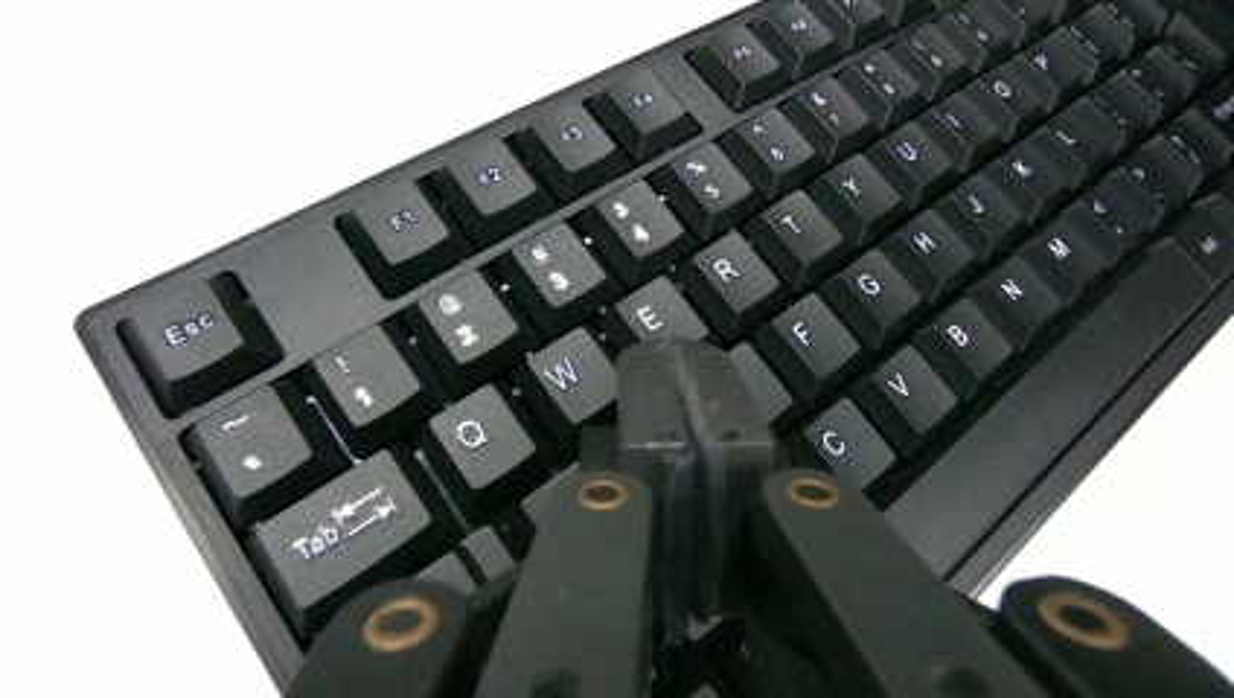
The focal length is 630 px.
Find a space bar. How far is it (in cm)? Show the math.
Position in the image: (970, 487)
Edges: (1024, 376), (1079, 432)
Size in the image = sqrt((1079 - 1024)^2 + (432 - 376)^2) = 78 px
Real size ≈ 1.5 cm
Distance from the camera = focal length * real size / size in the image = 630 * 1.5 / 78 = 12.1 cm
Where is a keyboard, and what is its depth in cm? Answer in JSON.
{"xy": [798, 260], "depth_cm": 12.5}
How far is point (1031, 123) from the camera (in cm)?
15.6
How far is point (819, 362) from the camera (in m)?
0.117
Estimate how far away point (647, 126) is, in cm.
12.9
